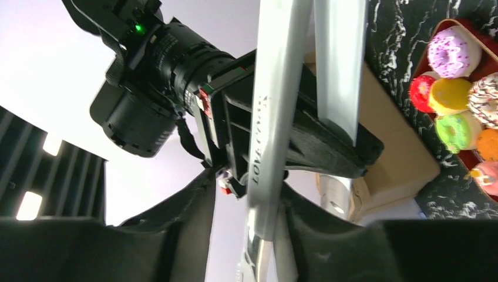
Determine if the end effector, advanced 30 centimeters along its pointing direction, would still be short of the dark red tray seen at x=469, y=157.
No

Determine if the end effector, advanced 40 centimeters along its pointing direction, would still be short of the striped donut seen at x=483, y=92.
No

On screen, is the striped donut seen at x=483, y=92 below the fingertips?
No

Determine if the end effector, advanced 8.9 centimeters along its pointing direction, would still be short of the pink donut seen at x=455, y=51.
Yes

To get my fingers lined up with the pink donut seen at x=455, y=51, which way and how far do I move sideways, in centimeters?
Right: 27.5 centimeters

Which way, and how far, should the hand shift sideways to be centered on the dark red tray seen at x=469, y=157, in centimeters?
Right: 35.7 centimeters

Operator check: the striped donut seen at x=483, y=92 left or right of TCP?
Right

